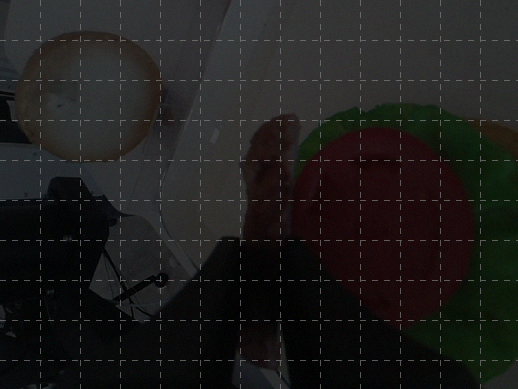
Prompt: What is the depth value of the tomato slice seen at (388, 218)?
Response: 5.6in

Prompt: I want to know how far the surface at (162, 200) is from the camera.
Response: 11.3in

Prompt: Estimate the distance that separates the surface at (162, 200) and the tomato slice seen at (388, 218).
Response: 7.4in

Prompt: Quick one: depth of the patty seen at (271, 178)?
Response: 4.2in

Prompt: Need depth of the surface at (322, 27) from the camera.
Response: 8.5in

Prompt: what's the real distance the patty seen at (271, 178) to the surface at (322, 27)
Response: 5.6in

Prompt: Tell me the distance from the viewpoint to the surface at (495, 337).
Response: 5.3in

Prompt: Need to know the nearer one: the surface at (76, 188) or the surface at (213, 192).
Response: the surface at (213, 192)

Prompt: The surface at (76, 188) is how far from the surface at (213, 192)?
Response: 9.3in

